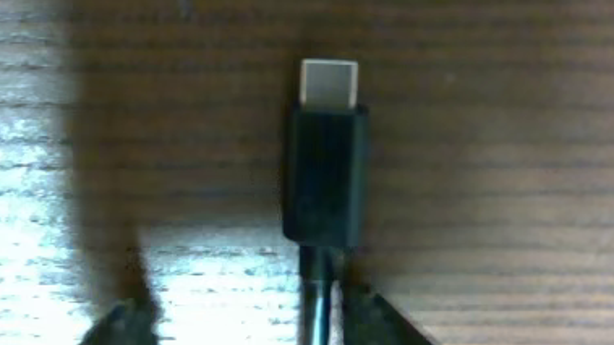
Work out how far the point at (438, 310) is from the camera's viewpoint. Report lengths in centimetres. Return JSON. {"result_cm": 10.5}
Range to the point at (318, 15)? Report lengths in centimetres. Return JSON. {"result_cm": 7.8}
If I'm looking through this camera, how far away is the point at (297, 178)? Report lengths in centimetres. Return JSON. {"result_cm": 8.3}
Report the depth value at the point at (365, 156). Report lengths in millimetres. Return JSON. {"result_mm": 85}
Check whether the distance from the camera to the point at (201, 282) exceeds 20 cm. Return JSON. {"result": false}
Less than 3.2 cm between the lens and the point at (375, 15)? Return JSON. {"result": false}
